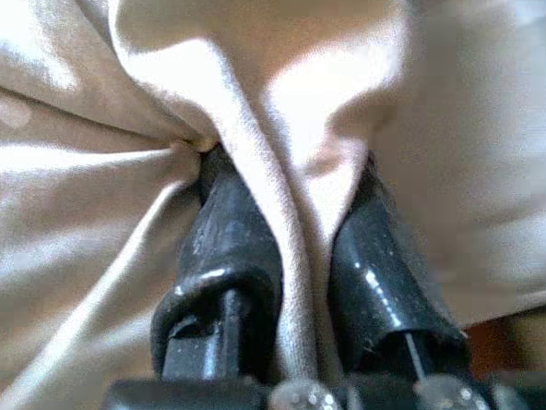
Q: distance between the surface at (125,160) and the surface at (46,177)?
I get 1.5 cm.
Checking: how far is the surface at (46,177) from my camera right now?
Close to 7.1 cm.
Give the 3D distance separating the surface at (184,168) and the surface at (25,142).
approx 3.1 cm
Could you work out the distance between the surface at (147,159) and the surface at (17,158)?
Straight line: 2.4 cm.
